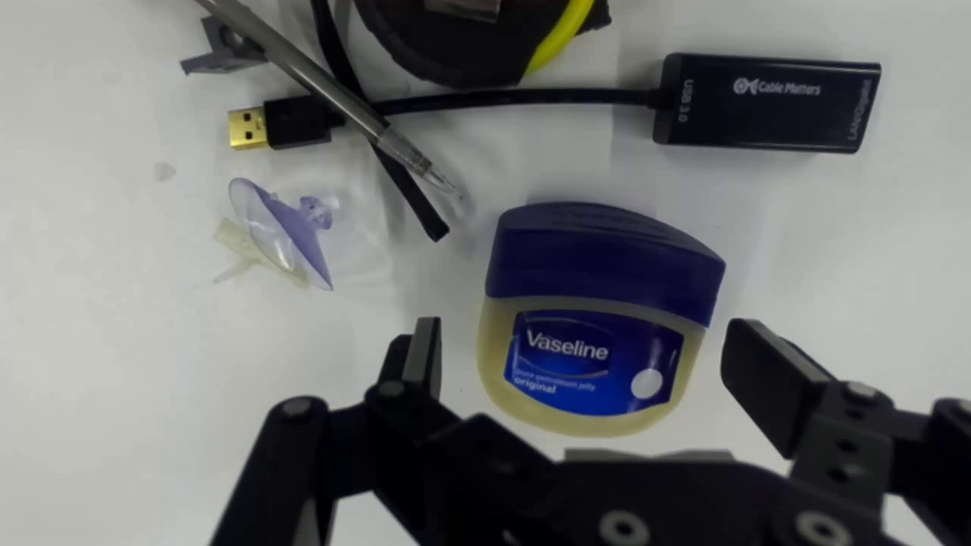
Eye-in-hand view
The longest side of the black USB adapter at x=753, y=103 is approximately 5.9 cm.
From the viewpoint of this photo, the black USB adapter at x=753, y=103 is 15.8 cm away.
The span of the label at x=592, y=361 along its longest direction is 5.1 cm.
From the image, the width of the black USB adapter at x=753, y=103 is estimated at 2.6 cm.
